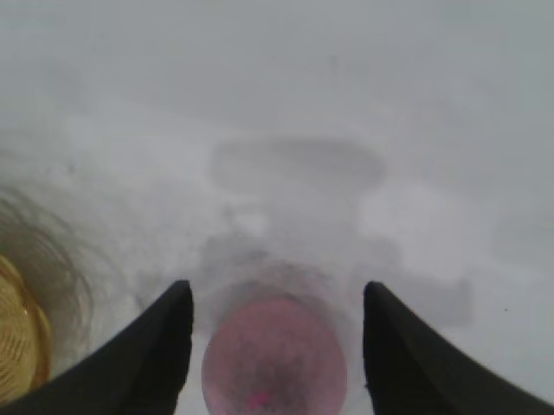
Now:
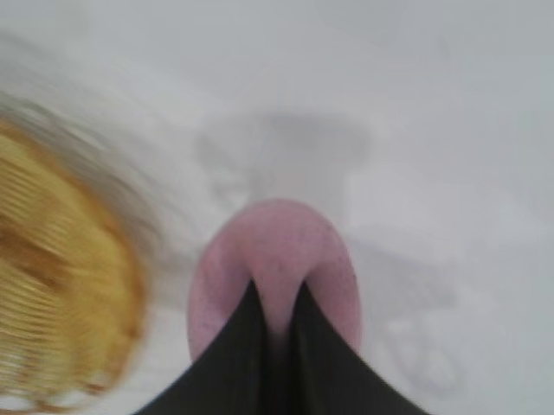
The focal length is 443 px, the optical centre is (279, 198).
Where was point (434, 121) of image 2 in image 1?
[312, 115]
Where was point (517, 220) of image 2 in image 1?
[416, 200]
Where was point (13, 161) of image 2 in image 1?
out of view
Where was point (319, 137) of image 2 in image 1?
[202, 153]
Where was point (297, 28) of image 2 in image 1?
[158, 49]
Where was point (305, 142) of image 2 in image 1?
[188, 160]
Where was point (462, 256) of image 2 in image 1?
[369, 246]
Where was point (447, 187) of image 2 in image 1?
[339, 178]
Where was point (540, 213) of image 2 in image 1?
[438, 188]
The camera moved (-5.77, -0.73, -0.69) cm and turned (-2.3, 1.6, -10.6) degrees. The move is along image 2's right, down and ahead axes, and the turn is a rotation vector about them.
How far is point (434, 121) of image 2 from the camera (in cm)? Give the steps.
Same point in image 1: (312, 115)
Lens distortion: small
With the camera's turn undone = (312, 115) rotated by (2.3, -1.6, 10.6) degrees = (316, 103)
Shift in x = 316 - 434 = -118 px
Pixels from centre = 316 - 279 = 37 px
Depth = (focal length * move right - pixels from centre * move ahead) / shift = (443 * (-5.77) - 37 * (-0.69)) / (-118) = (-2556.11 - (-25.53)) / (-118) = -2530.58 / (-118) = 21.4 cm
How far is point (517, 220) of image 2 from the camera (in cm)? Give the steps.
Same point in image 1: (416, 200)
Lens distortion: small
With the camera's turn undone = (416, 200) rotated by (2.3, -1.6, 10.6) degrees = (402, 206)
Shift in x = 402 - 517 = -115 px
Pixels from centre = 402 - 279 = 123 px
Depth = (focal length * move right - pixels from centre * move ahead) / shift = (443 * (-5.77) - 123 * (-0.69)) / (-115) = (-2556.11 - (-84.87)) / (-115) = -2471.24 / (-115) = 21.5 cm
